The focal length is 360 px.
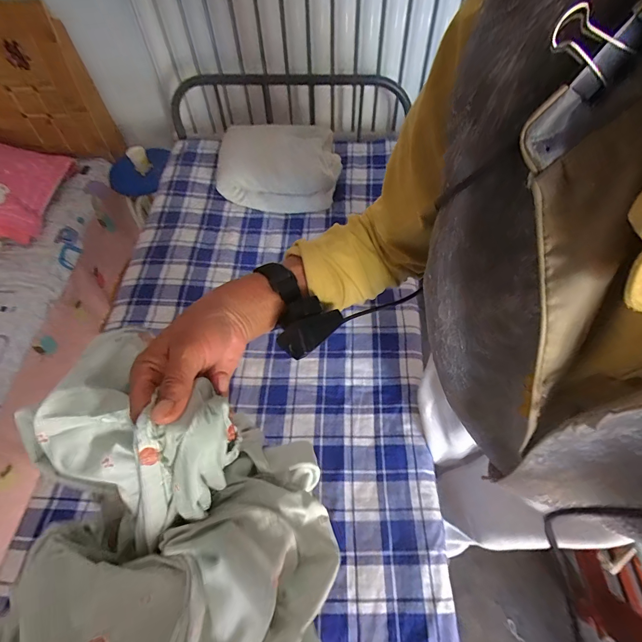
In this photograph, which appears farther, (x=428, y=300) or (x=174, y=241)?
(x=174, y=241)

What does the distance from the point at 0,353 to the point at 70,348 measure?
210mm

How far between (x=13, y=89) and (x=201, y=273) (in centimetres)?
109.2

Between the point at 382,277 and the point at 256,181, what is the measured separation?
96.4 cm

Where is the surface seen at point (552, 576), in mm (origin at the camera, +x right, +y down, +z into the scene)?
(700, 775, 1076)

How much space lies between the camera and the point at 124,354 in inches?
12.13

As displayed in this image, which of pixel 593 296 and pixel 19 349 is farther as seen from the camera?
pixel 19 349

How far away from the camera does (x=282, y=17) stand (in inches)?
49.21

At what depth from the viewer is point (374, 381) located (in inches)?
35.45

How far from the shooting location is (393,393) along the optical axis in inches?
34.67

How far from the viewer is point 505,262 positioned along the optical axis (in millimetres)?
233

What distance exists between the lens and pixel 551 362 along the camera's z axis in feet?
0.650

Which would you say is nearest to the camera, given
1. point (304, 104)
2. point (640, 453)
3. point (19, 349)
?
point (640, 453)

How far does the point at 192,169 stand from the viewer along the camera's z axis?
134.6cm

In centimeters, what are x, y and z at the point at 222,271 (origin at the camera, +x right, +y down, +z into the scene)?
(-31.4, -15.9, 113.0)

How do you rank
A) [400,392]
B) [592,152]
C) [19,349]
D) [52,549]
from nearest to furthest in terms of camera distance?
[592,152] → [52,549] → [400,392] → [19,349]

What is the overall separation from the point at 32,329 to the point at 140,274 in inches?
17.29

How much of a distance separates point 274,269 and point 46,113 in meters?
1.711

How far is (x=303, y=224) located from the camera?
1217 mm

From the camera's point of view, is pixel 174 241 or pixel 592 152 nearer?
pixel 592 152

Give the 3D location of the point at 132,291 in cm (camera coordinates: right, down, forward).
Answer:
(-56.3, -8.7, 106.2)

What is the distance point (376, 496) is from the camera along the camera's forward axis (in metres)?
0.758

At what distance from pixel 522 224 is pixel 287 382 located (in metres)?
0.754
